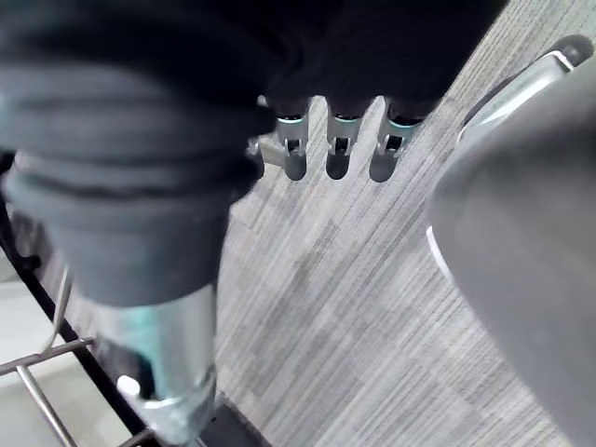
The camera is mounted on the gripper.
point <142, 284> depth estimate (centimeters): 6.1
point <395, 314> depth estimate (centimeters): 57.8
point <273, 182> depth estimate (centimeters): 67.3
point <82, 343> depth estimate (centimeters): 102.7
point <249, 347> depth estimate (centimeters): 74.2
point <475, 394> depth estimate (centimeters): 52.6
